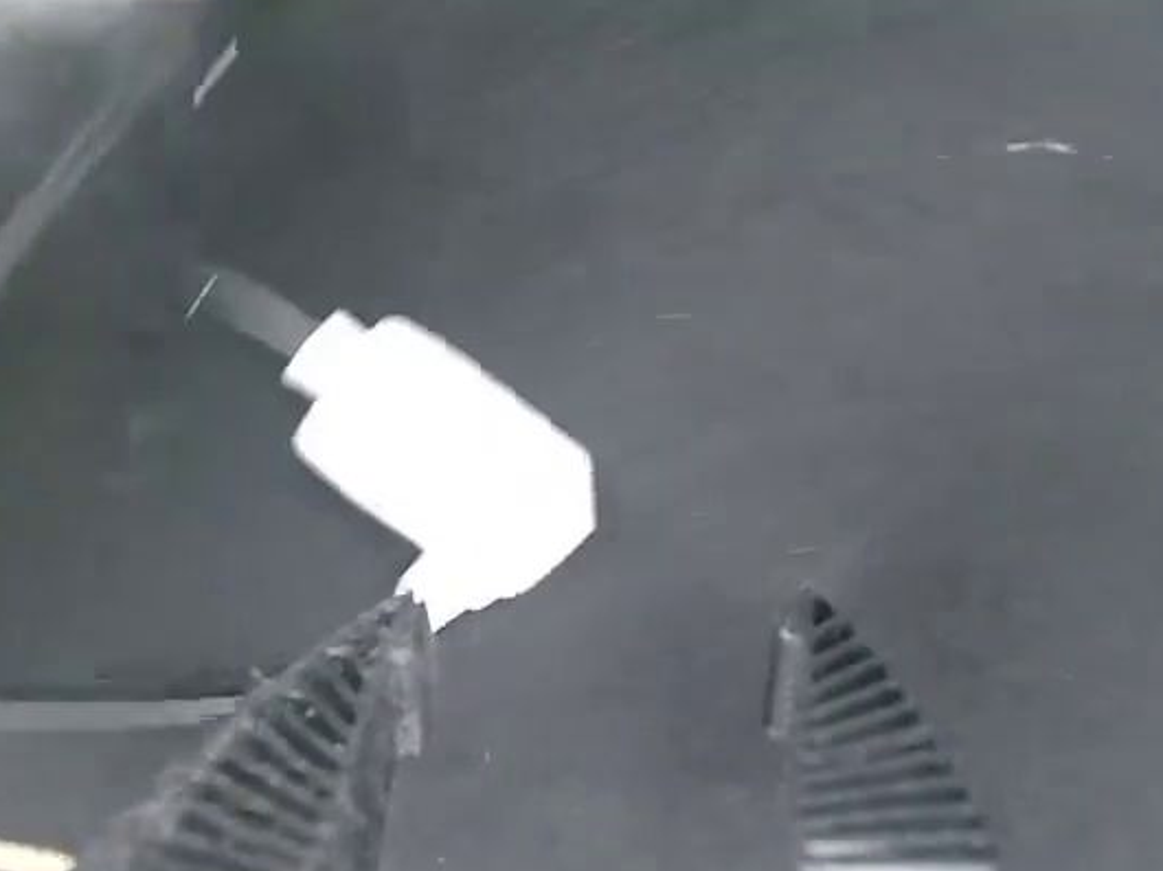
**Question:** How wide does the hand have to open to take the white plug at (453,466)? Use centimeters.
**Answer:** About 3.6 centimeters

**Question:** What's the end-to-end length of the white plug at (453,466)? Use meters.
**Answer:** About 0.066 meters

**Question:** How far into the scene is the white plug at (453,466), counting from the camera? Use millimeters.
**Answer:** About 190 millimeters

